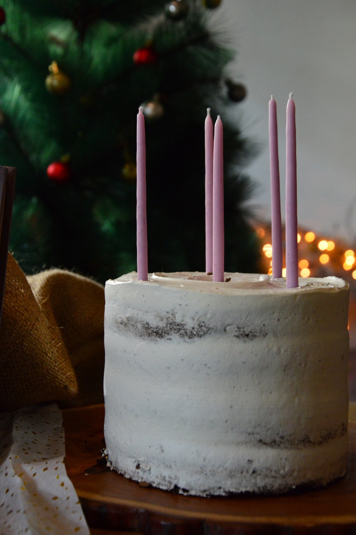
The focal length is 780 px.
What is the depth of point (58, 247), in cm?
108.0
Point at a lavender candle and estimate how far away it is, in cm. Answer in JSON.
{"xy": [290, 199], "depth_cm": 52.9}
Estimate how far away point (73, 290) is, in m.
0.731
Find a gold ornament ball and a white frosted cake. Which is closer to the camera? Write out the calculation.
Gold ornament ball: at (57, 81), depth ≈ 100.1 cm
White frosted cake: at (226, 381), depth ≈ 50.7 cm
Compare the depths: 50.7 < 100.1
Closer: white frosted cake
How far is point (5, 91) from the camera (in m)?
1.054
